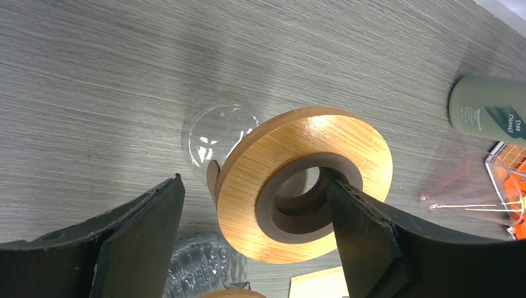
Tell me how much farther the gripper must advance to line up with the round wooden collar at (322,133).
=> 0.007 m
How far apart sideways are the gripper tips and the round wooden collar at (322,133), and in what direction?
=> right 0.032 m
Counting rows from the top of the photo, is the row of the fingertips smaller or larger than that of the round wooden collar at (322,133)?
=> larger
